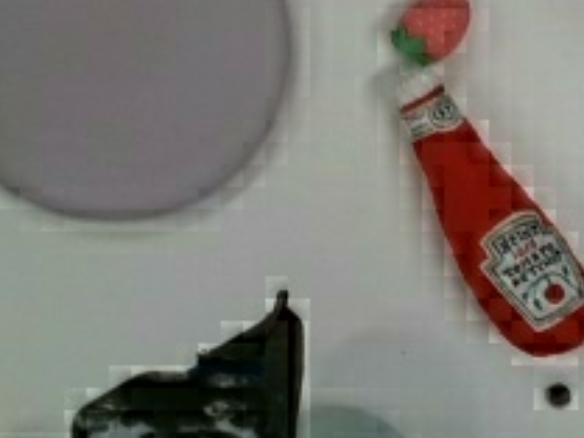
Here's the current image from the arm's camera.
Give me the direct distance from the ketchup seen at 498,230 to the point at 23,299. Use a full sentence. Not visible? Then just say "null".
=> The real-world distance between the ketchup seen at 498,230 and the point at 23,299 is approximately 29.0 centimeters.
